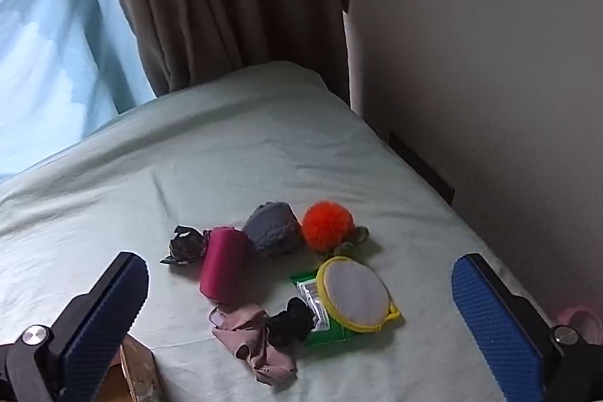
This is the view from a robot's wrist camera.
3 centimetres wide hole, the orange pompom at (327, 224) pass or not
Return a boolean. false
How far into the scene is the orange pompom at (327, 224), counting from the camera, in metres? That's 0.471 metres.
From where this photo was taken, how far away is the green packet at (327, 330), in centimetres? About 38.7 centimetres from the camera.
